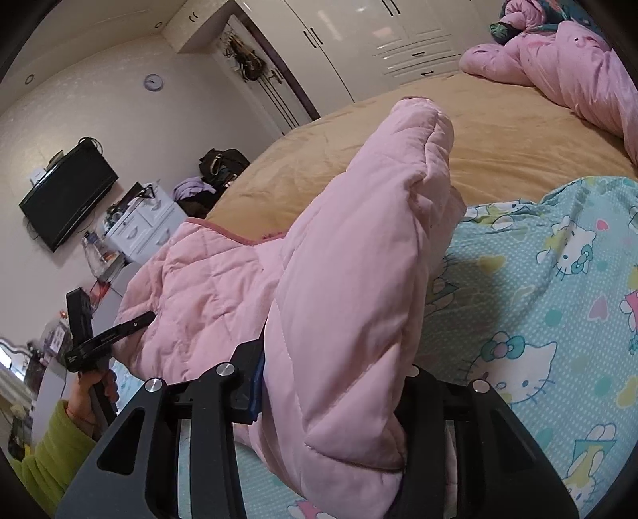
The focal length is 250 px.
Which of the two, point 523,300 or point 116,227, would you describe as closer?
point 523,300

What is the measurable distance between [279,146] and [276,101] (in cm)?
171.8

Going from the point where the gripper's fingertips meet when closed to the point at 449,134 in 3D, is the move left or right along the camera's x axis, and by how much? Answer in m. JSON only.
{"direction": "right", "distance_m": 0.081}

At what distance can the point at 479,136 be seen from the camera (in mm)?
408

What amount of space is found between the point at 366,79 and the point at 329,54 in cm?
41.8

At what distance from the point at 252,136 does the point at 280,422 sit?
3.174 metres

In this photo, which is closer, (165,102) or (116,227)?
(116,227)

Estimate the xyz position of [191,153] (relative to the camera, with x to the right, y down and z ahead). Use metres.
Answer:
(-1.214, -1.049, 1.973)

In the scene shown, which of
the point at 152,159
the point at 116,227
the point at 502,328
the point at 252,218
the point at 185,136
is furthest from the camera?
the point at 185,136

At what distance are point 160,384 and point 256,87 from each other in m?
3.268

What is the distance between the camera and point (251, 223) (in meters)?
0.664

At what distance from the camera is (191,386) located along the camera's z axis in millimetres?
69

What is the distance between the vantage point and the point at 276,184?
2.574 ft

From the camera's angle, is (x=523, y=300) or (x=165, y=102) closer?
(x=523, y=300)

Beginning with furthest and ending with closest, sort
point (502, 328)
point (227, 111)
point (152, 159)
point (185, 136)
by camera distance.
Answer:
point (227, 111), point (185, 136), point (152, 159), point (502, 328)

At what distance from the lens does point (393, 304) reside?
6.5 cm

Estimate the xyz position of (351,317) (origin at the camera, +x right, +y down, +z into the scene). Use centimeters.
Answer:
(0.9, 1.5, 6.6)

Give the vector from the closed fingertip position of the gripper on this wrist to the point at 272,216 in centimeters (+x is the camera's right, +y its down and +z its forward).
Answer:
(-11.4, -15.1, 47.5)

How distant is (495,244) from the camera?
0.239 meters

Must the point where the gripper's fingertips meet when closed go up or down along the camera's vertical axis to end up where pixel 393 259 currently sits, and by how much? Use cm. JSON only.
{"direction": "up", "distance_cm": 3.7}

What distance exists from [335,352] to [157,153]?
7.714 ft

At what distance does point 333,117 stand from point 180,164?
1522 mm

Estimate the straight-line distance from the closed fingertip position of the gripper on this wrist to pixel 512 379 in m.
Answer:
0.183

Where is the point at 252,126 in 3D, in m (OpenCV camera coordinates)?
(-0.824, -1.716, 2.680)

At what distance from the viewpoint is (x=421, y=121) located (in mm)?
121

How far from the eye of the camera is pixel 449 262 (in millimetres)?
262

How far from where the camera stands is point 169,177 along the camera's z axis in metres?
1.773
